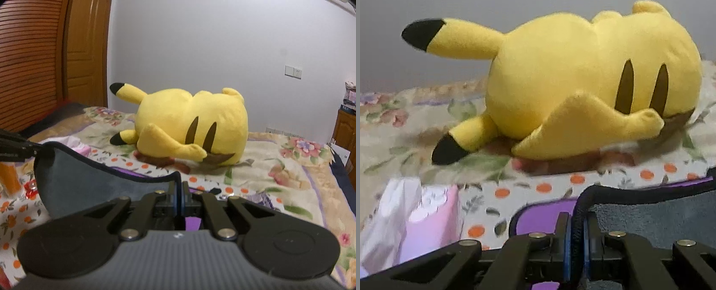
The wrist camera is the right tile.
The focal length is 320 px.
Can you tell if the pink tissue pack at x=415, y=226 is closer to the camera than the point at x=449, y=273?
Options: No | Yes
No
Estimate depth: the big yellow plush toy at x=590, y=81.
Options: 47.5cm | 31.9cm
47.5cm
Is the point at x=428, y=171 less than 20cm away from where the picture was taken?
Options: No | Yes
No
which one is more distant the point at x=428, y=58 or the point at x=518, y=87
Options: the point at x=518, y=87 | the point at x=428, y=58
the point at x=428, y=58
What is the depth value of the point at x=447, y=260?
Options: 9.0cm | 17.8cm | 35.4cm
9.0cm
Report the depth value at the point at x=554, y=176.
Options: 70.6cm | 109.9cm | 171.1cm | 45.4cm
45.4cm
I'd like the distance from the camera to the point at x=379, y=59.
Options: 147.5cm | 314.4cm
147.5cm
